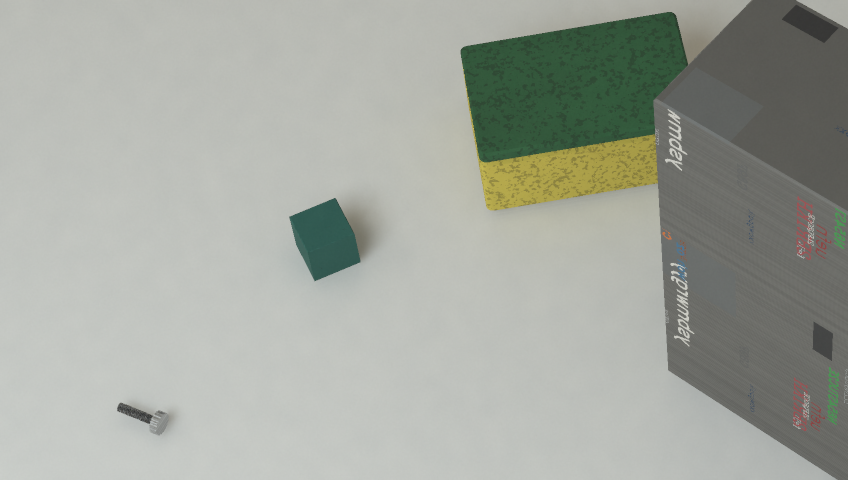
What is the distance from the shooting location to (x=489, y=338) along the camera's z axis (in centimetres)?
105.0

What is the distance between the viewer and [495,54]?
108.4cm

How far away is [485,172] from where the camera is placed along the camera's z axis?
106.4 cm

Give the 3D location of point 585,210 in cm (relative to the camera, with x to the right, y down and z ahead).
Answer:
(6.8, -1.2, 108.3)

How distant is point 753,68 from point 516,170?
0.190 meters

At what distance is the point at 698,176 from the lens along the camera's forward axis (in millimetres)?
906

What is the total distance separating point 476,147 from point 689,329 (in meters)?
0.142

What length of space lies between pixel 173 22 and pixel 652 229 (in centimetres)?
24.8

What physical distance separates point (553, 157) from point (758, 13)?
173 millimetres

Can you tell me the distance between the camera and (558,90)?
42.10 inches

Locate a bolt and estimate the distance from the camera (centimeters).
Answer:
(153, 420), 103.4 centimeters

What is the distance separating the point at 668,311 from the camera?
99.5 cm

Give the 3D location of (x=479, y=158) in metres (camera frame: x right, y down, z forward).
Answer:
(0.023, -0.033, 1.059)

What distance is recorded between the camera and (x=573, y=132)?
1.056 meters

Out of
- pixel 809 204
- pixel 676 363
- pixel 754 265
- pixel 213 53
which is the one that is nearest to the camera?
pixel 809 204

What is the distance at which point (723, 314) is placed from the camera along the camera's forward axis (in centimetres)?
96.5

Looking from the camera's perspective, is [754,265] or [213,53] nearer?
[754,265]

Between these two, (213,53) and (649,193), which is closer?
(649,193)
